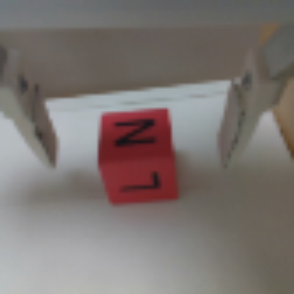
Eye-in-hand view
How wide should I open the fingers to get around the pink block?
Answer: ~3.1 centimeters
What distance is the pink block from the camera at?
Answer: ~15.4 centimeters
